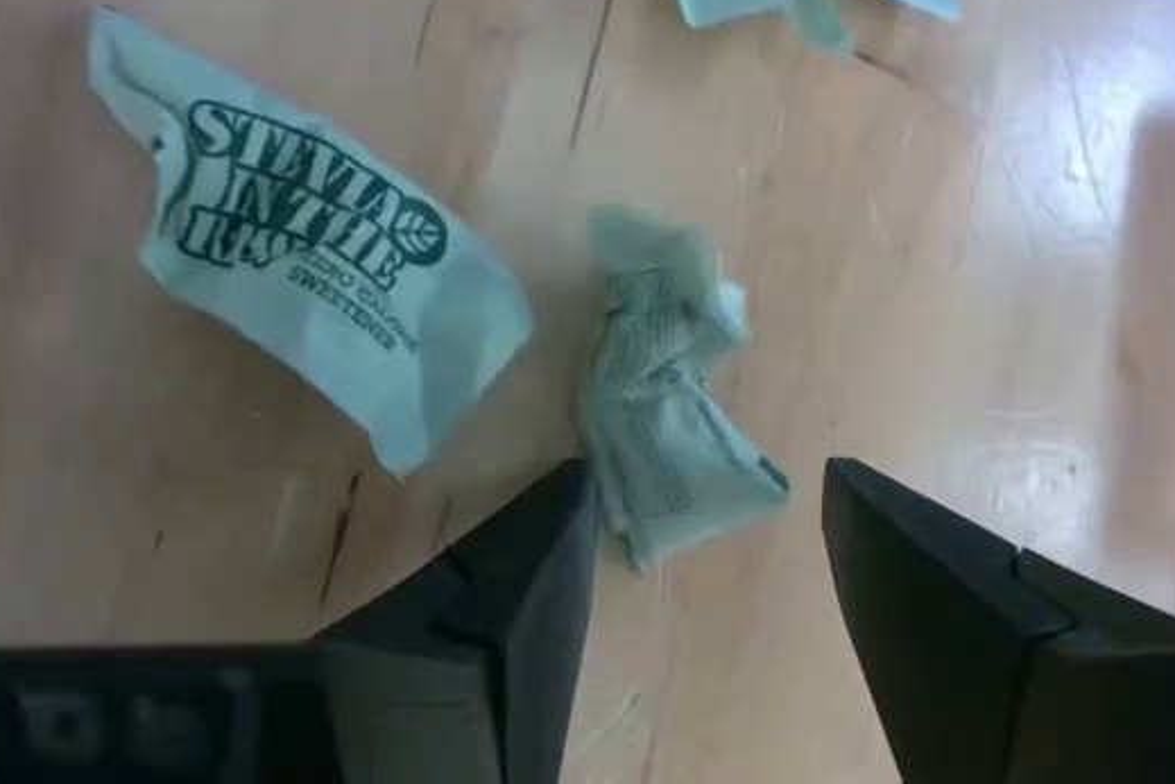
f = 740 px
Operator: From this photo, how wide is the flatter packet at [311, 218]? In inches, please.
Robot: 1.0 inches
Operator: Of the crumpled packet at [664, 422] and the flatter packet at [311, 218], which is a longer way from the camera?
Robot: The crumpled packet
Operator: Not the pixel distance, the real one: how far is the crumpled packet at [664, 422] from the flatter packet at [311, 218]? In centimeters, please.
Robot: 5.2 centimeters
